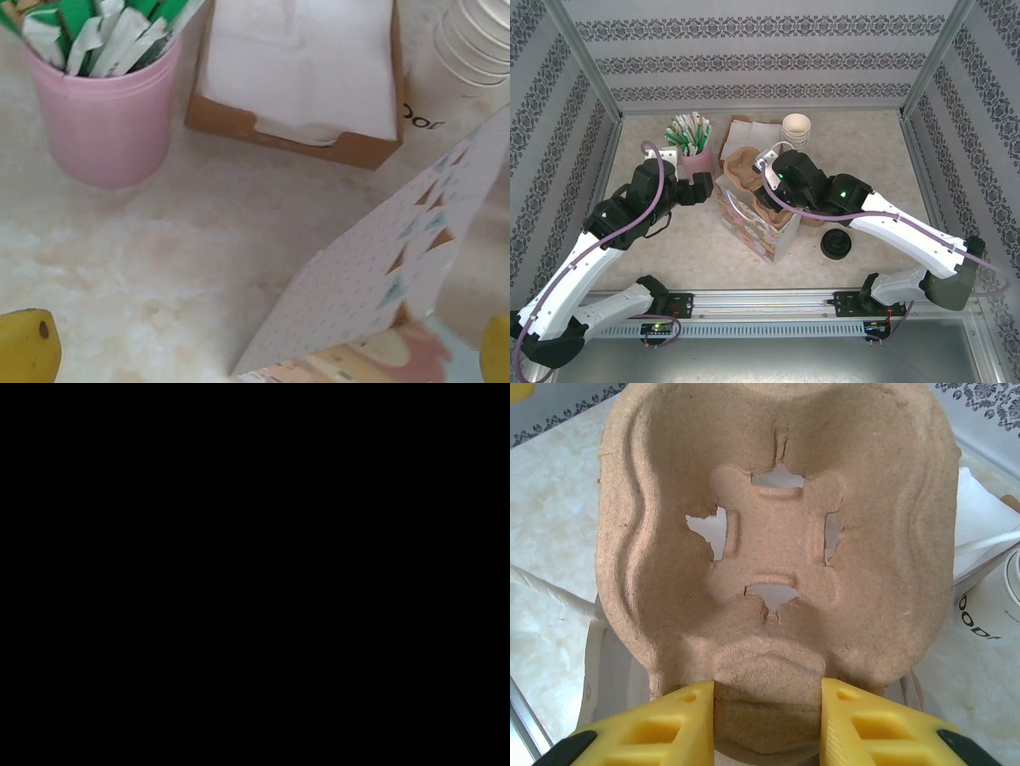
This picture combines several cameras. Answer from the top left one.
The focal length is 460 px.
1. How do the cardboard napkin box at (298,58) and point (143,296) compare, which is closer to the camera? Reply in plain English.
It's point (143,296).
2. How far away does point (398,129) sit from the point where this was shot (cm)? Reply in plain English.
The depth is 45.0 cm.
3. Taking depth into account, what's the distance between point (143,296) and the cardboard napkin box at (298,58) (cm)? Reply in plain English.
Around 27.1 cm, point to point.
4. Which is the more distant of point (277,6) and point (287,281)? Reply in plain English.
Point (277,6).
